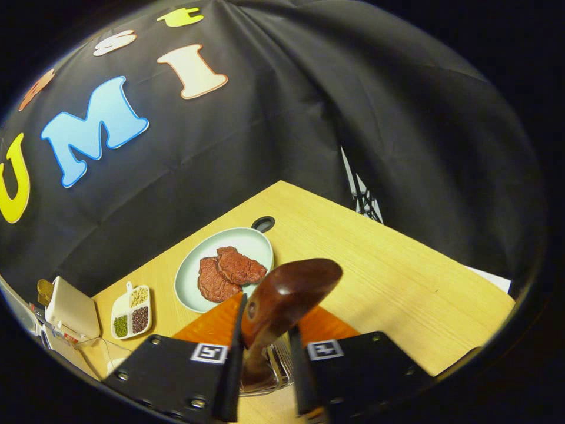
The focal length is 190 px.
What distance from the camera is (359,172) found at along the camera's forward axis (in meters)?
0.639

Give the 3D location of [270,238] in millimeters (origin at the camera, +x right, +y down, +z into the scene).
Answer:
(-22, 56, 347)

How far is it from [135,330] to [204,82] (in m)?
0.757

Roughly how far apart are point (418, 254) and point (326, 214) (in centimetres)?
19.0

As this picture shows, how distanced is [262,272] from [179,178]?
41.6 cm

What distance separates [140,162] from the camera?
1.355ft

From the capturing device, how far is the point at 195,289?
27.7 centimetres

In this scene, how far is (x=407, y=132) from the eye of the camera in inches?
15.78

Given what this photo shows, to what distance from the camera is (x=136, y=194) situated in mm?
429

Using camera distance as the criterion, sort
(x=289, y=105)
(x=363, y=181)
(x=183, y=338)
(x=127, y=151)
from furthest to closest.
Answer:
(x=363, y=181)
(x=289, y=105)
(x=127, y=151)
(x=183, y=338)

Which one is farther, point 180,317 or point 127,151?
point 127,151

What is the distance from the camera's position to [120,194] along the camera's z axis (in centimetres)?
40.1

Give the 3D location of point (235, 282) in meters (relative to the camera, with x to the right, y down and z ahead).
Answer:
(-0.068, 0.117, 0.254)

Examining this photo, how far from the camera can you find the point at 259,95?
0.507 meters

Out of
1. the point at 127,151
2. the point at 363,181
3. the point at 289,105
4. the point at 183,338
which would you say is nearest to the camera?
the point at 183,338

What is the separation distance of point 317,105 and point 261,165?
30.2 centimetres

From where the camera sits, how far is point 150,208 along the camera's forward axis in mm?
463

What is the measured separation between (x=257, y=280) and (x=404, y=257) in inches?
8.40

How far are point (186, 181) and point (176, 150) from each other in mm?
111

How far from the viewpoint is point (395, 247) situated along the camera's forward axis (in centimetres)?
24.0

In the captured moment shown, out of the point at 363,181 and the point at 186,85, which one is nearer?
the point at 186,85

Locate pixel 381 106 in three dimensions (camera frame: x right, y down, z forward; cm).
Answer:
(29.0, -33.4, 40.3)
